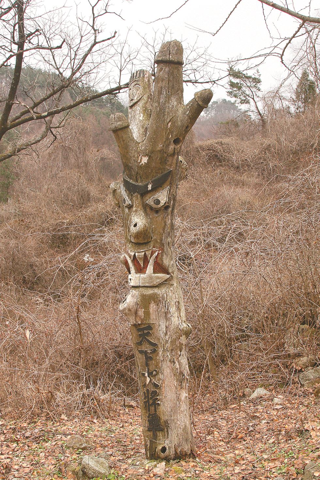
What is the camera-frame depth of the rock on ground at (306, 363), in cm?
515.2
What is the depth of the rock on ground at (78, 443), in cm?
398.7
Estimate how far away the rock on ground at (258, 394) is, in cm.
498.8
